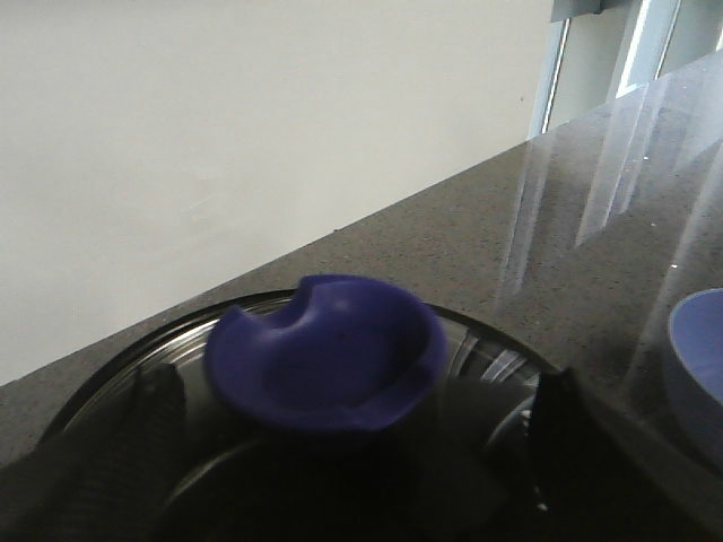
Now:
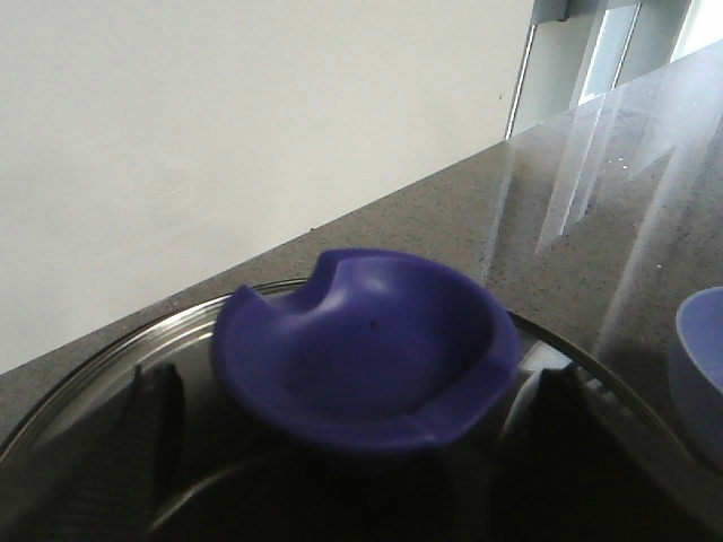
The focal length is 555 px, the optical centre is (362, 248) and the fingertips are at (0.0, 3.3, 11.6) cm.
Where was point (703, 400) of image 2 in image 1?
[687, 397]
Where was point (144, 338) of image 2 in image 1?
[170, 335]
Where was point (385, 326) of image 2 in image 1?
[351, 338]
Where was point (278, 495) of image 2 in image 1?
[277, 467]
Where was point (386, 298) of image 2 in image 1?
[352, 316]
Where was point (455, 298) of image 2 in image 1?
[405, 316]
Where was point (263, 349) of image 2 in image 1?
[246, 357]
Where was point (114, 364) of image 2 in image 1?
[144, 355]
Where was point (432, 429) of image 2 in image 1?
[362, 418]
